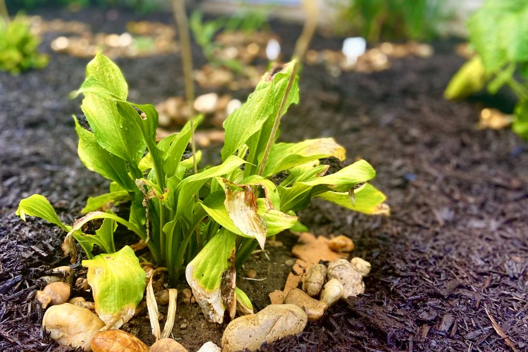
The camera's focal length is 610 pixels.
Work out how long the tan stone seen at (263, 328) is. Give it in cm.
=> 7.7 centimetres
